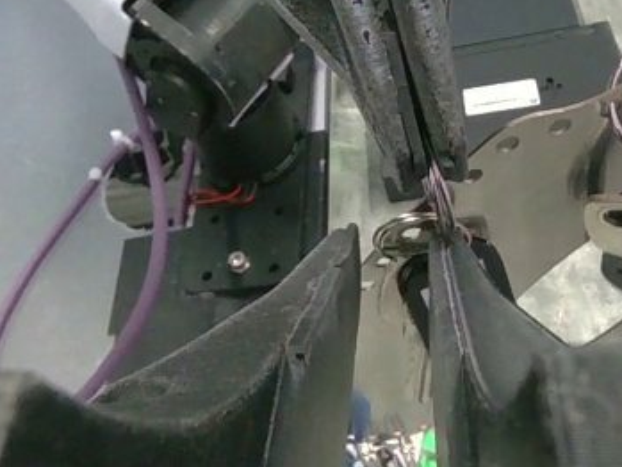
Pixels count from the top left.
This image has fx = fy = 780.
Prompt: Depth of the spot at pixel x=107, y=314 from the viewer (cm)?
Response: The camera is 48.2 centimetres from the spot at pixel x=107, y=314.

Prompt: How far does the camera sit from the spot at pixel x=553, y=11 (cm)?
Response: About 49.3 centimetres.

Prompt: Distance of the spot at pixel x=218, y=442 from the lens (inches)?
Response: Roughly 2.4 inches.

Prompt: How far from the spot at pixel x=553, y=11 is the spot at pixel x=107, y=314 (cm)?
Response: approx 34.1 centimetres

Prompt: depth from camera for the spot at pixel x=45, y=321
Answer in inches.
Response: I'd say 19.4 inches.

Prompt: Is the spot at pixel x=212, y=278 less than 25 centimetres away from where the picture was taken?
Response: no

